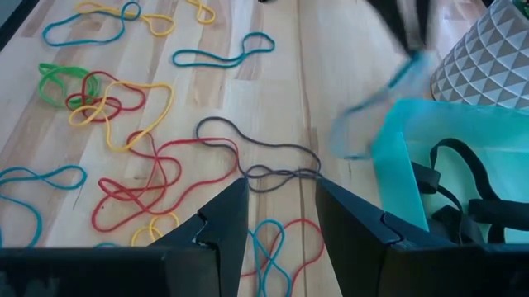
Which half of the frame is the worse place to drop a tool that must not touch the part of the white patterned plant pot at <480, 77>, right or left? right
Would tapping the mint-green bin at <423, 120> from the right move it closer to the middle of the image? yes
